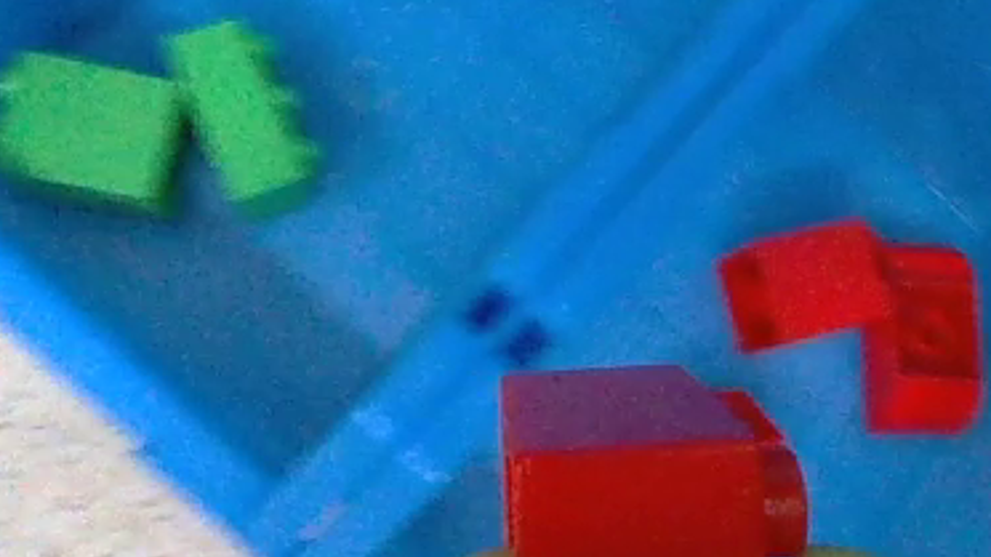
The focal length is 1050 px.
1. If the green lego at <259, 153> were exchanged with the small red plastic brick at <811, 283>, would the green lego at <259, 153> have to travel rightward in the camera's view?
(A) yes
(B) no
A
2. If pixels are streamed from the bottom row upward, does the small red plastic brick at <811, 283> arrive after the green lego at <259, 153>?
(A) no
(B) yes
A
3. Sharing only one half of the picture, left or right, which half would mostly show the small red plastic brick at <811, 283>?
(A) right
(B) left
A
